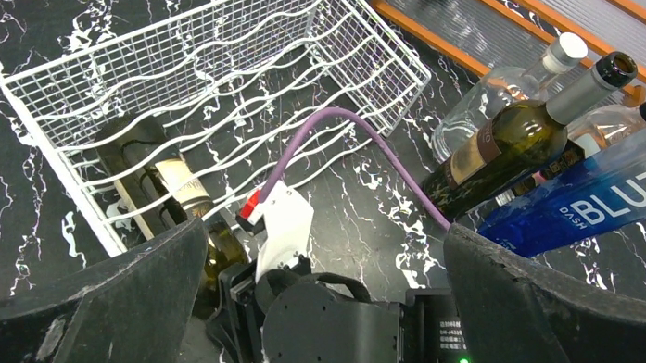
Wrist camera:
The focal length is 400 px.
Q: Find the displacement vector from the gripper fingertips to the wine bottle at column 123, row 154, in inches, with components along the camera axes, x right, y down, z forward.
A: -8.1, -1.6, 10.1
